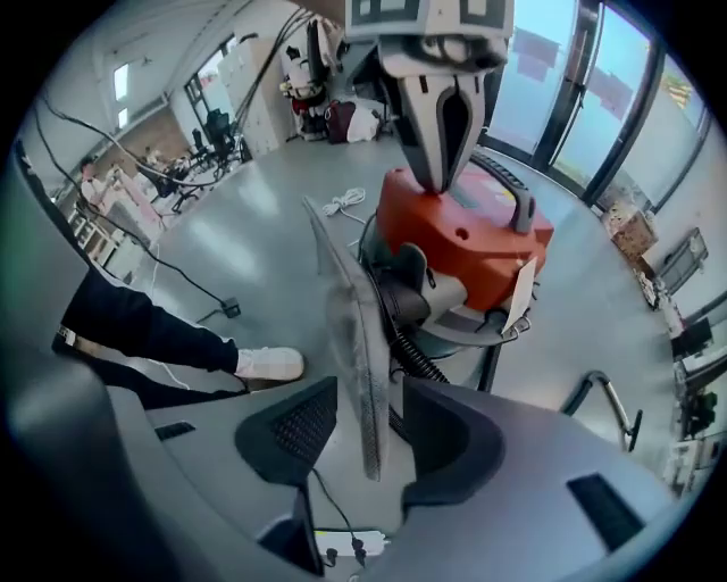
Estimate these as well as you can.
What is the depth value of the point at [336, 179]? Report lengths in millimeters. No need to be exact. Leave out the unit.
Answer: 954
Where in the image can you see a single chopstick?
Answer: not visible
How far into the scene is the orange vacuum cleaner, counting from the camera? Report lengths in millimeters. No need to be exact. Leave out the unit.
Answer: 132
